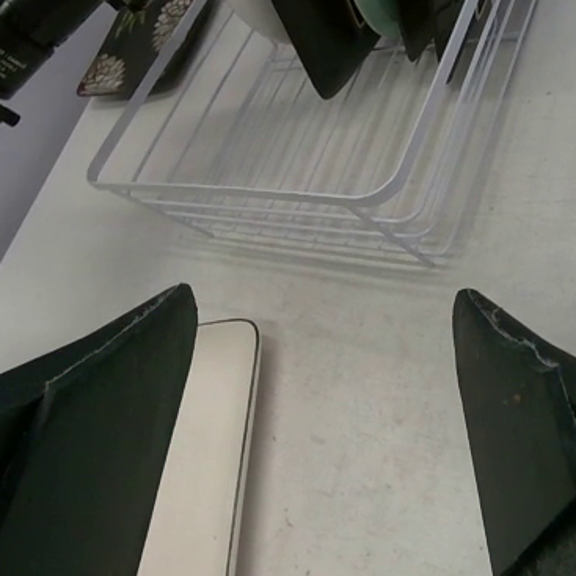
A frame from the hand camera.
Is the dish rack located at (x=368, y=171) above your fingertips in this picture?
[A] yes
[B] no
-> A
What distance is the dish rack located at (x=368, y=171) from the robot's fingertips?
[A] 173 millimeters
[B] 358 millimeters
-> B
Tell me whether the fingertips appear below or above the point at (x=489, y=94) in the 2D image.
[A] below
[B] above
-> A
